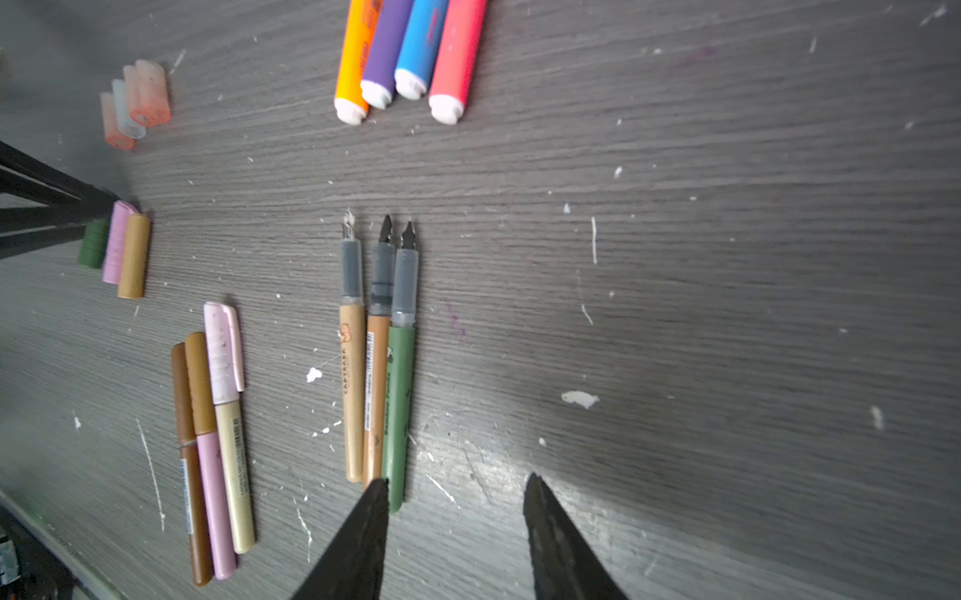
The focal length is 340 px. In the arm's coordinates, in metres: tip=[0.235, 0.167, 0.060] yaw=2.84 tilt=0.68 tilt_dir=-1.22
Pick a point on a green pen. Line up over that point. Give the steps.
Green pen: pixel (405, 267)
Spot straight below the gripper: (510, 439)
Error right in the image ≈ -0.045 m
Error up in the image ≈ 0.069 m
Image right, in the arm's axes = (cos(yaw), sin(yaw)) = (cos(2.84), sin(2.84)) = (-0.955, 0.297)
Image up, in the arm's axes = (-sin(yaw), cos(yaw)) = (-0.297, -0.955)
Move = error right * image right + error up * image up = -0.045 * (-0.955, 0.297) + 0.069 * (-0.297, -0.955) = (0.022, -0.079) m
Target = tip + move = (0.235, 0.167) + (0.022, -0.079) = (0.257, 0.088) m
Length of the move = sqrt(0.022^2 + (-0.079)^2) = 0.082 m
Lined up before moving (within 0.02 m)? 0.082 >= 0.02, so no
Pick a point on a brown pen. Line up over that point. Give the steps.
Brown pen: pixel (201, 561)
Spot straight below the gripper: (510, 439)
Error right in the image ≈ -0.193 m
Error up in the image ≈ -0.090 m
Image right, in the arm's axes = (cos(yaw), sin(yaw)) = (cos(2.84), sin(2.84)) = (-0.955, 0.297)
Image up, in the arm's axes = (-sin(yaw), cos(yaw)) = (-0.297, -0.955)
Move = error right * image right + error up * image up = -0.193 * (-0.955, 0.297) + (-0.090) * (-0.297, -0.955) = (0.211, 0.029) m
Target = tip + move = (0.235, 0.167) + (0.211, 0.029) = (0.446, 0.196) m
Length of the move = sqrt(0.211^2 + 0.029^2) = 0.213 m
Lined up before moving (within 0.02 m)? 0.213 >= 0.02, so no
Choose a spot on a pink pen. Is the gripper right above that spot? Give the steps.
Pink pen: pixel (225, 355)
Spot straight below the gripper: (510, 439)
Error right in the image ≈ -0.168 m
Error up in the image ≈ 0.028 m
Image right, in the arm's axes = (cos(yaw), sin(yaw)) = (cos(2.84), sin(2.84)) = (-0.955, 0.297)
Image up, in the arm's axes = (-sin(yaw), cos(yaw)) = (-0.297, -0.955)
Move = error right * image right + error up * image up = -0.168 * (-0.955, 0.297) + 0.028 * (-0.297, -0.955) = (0.152, -0.077) m
Target = tip + move = (0.235, 0.167) + (0.152, -0.077) = (0.387, 0.090) m
Length of the move = sqrt(0.152^2 + (-0.077)^2) = 0.170 m
Lined up (within 0.02 m)? 0.170 >= 0.02, so no
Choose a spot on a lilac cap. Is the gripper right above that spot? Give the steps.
Lilac cap: pixel (125, 209)
Spot straight below the gripper: (510, 439)
Error right in the image ≈ -0.284 m
Error up in the image ≈ 0.125 m
Image right, in the arm's axes = (cos(yaw), sin(yaw)) = (cos(2.84), sin(2.84)) = (-0.955, 0.297)
Image up, in the arm's axes = (-sin(yaw), cos(yaw)) = (-0.297, -0.955)
Move = error right * image right + error up * image up = -0.284 * (-0.955, 0.297) + 0.125 * (-0.297, -0.955) = (0.234, -0.204) m
Target = tip + move = (0.235, 0.167) + (0.234, -0.204) = (0.469, -0.037) m
Length of the move = sqrt(0.234^2 + (-0.204)^2) = 0.310 m
Lined up (within 0.02 m)? 0.310 >= 0.02, so no
